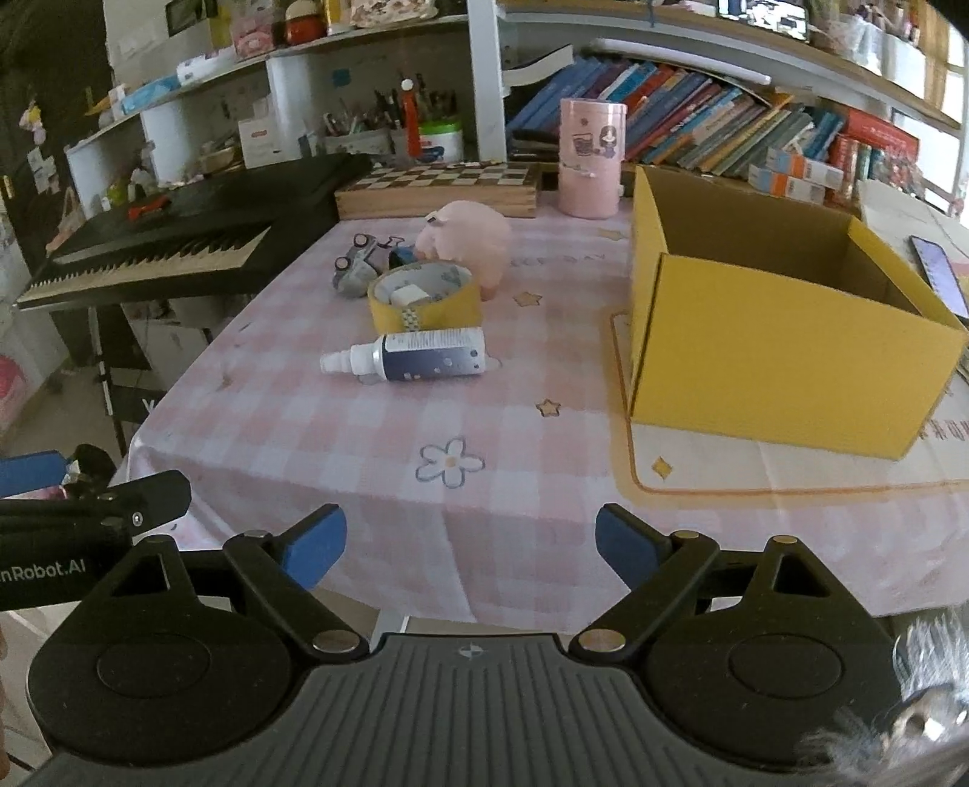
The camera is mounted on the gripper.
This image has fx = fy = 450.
Determine the distance from the yellow cardboard box @ (779, 323) to the bottle @ (455, 351).
a: 207 millimetres b: 117 millimetres
Answer: a
I'm curious how wide the bottle @ (455, 351) is.
a: 47 millimetres b: 34 millimetres
Answer: b
